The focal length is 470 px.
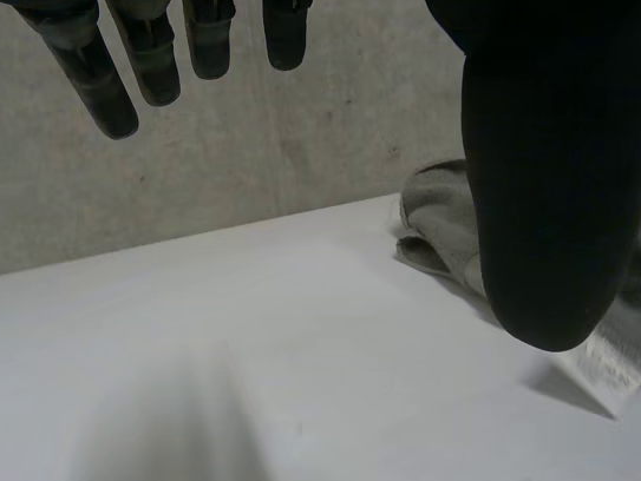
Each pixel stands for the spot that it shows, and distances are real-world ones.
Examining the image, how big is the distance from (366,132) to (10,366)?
2.018 ft

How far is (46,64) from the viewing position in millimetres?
604

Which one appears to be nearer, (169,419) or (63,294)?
(169,419)

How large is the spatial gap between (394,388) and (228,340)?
5.59 inches

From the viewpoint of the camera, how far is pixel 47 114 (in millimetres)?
618

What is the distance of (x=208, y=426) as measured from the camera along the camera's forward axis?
258 millimetres

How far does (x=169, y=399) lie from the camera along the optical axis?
28.7 cm

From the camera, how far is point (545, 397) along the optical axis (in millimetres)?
251

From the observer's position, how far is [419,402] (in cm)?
25.9

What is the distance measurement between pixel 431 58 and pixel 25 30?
0.61 m

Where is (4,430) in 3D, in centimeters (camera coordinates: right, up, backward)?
(-19.6, -11.8, -27.5)

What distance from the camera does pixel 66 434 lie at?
264mm

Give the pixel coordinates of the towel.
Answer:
(444, 213)

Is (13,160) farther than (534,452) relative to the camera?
Yes

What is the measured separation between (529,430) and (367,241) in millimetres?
353

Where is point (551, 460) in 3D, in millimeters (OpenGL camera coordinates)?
(104, -99, -209)

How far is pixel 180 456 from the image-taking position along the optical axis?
236 mm

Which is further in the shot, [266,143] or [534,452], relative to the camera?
[266,143]
